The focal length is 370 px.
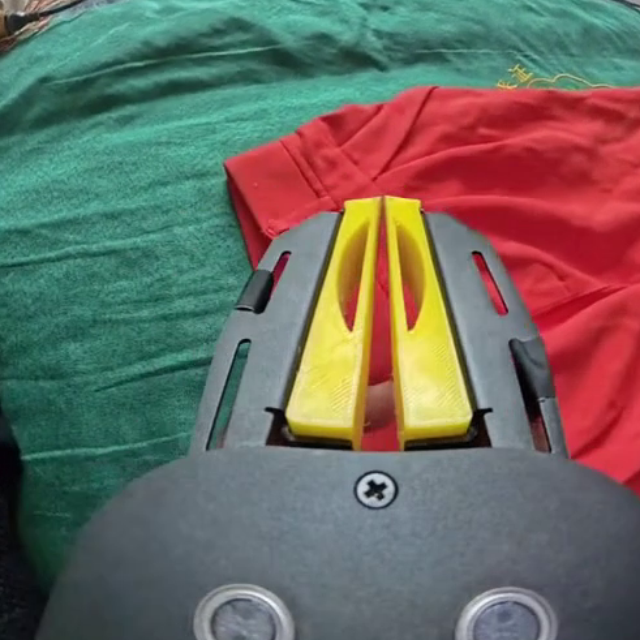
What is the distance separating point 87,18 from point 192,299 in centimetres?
39.5

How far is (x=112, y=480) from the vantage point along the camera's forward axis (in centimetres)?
20.4

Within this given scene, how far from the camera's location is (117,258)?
0.238 metres

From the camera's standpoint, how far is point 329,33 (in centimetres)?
29.2

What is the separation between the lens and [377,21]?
0.300 meters

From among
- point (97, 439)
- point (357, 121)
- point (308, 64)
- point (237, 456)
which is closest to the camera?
point (237, 456)

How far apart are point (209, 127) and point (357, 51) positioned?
0.561ft

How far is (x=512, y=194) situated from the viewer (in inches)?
9.48

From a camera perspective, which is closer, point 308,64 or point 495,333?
point 495,333

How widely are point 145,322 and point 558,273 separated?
11.04 inches

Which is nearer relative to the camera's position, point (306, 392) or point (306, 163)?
point (306, 392)

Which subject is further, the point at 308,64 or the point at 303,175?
the point at 308,64

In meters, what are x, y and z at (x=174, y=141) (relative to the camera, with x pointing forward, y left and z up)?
(0.265, 0.125, 0.136)

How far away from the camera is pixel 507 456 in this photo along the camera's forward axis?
0.179ft

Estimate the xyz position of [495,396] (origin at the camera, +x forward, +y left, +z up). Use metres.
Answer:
(0.068, -0.034, -0.017)

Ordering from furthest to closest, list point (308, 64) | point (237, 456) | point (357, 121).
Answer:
point (308, 64) → point (357, 121) → point (237, 456)

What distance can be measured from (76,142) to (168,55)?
0.402 feet

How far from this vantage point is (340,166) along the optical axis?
234mm

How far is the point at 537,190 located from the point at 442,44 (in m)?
0.209

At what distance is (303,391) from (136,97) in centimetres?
34.2

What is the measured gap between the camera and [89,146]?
26.9 centimetres

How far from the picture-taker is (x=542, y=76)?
0.298 m

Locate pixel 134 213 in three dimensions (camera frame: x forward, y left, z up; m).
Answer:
(0.246, 0.138, 0.069)
